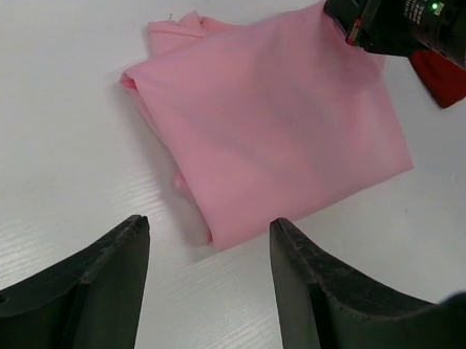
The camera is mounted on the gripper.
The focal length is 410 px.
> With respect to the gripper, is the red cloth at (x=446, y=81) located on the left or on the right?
Right
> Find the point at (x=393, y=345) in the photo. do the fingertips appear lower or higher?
Higher
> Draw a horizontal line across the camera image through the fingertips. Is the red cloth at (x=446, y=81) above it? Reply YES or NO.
YES
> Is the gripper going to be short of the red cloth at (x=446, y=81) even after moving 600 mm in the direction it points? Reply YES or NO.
NO
